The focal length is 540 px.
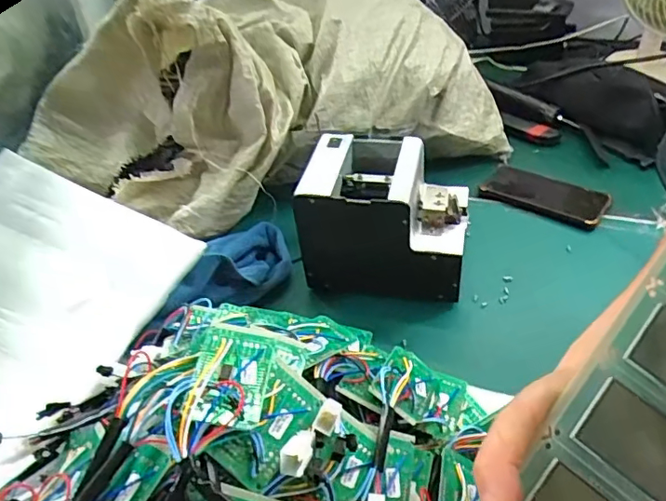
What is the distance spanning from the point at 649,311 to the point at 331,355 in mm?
244

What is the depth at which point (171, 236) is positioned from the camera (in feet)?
1.97

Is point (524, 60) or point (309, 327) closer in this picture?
point (309, 327)

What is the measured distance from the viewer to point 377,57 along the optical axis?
2.446 feet

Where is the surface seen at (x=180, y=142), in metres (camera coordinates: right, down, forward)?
(-0.210, -0.151, 0.767)

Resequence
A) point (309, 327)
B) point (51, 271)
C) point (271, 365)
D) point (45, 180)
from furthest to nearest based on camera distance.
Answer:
point (45, 180), point (51, 271), point (309, 327), point (271, 365)

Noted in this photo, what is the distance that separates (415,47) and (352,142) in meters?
0.23

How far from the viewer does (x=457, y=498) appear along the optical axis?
1.346 feet

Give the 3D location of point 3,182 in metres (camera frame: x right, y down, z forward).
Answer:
(-0.416, -0.086, 0.711)

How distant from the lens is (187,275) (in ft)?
1.98

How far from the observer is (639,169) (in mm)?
774

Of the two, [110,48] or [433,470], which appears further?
[110,48]

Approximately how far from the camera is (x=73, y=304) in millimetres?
595

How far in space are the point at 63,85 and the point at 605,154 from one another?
0.78 metres

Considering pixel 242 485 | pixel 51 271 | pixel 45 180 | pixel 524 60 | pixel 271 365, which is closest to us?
pixel 242 485

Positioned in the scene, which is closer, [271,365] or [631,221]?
[271,365]

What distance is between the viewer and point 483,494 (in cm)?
23.9

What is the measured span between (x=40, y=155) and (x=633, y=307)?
769 millimetres

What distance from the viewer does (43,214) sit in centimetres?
68.1

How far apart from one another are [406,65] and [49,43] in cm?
70.9

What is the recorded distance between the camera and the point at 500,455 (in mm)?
246

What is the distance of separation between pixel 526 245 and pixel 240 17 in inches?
22.36

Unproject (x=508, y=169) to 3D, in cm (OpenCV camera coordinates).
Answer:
(26.4, -12.1, 80.0)
